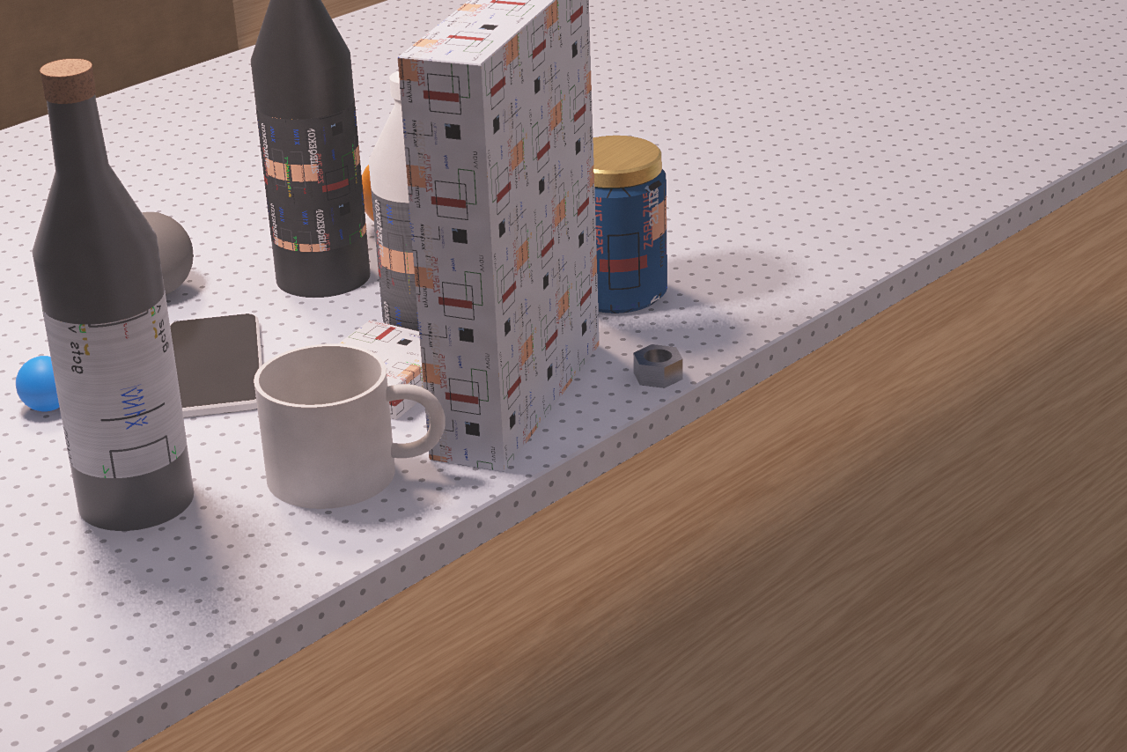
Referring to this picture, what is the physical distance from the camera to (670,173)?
1.777 metres

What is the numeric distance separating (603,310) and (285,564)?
1.272ft

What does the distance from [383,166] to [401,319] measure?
120 mm

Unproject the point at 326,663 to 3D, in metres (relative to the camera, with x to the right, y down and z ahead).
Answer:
(-0.295, 0.358, 2.498)

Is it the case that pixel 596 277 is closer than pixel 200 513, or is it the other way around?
pixel 200 513

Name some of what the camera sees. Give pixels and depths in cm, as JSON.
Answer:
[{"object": "box", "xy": [501, 217], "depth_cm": 127.1}, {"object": "ball", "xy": [37, 384], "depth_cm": 141.4}]

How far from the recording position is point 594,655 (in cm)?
249.3

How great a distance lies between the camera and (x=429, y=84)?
4.015 feet

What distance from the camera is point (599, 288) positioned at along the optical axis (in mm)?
1528

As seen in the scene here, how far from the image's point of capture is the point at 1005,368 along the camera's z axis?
3.100 metres

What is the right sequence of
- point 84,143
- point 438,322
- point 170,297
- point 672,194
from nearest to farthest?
point 84,143 < point 438,322 < point 170,297 < point 672,194

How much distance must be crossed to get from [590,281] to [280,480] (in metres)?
0.285

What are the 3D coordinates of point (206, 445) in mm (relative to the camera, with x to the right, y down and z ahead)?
(-247, 48, 1389)

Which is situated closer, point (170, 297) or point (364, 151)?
point (170, 297)

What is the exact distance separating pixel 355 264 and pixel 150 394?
0.354 m

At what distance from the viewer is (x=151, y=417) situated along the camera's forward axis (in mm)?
1267

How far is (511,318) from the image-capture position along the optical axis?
4.313ft

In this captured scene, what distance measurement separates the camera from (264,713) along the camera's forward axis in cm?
241.4
